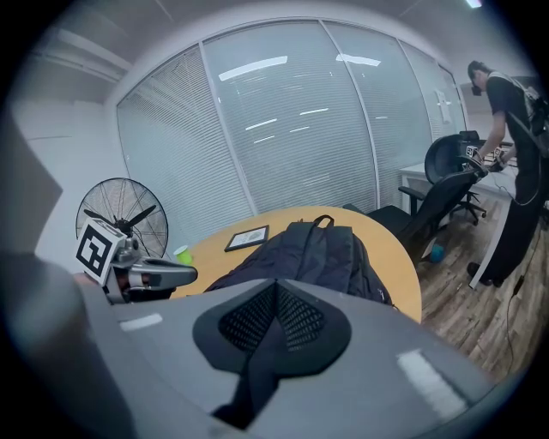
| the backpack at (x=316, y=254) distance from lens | 31.7 cm |
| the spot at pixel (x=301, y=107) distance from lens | 76.2 cm |
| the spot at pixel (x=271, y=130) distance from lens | 81.8 cm |
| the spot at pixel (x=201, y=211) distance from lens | 98.3 cm |
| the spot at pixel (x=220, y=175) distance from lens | 90.0 cm |
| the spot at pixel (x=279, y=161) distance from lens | 89.5 cm |
